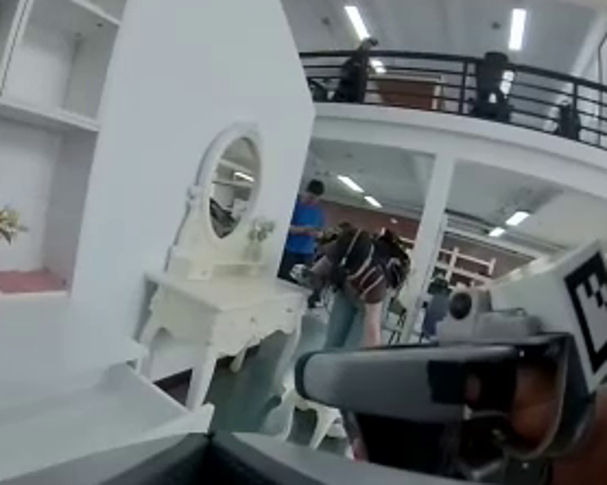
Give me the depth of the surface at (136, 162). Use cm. 123 cm.
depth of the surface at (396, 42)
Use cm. 489 cm.
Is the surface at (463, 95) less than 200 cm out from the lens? Nope.
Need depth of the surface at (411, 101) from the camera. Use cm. 461 cm.
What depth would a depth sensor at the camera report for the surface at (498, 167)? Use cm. 390 cm.
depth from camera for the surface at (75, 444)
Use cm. 44 cm.
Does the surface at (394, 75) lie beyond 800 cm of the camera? Nope.
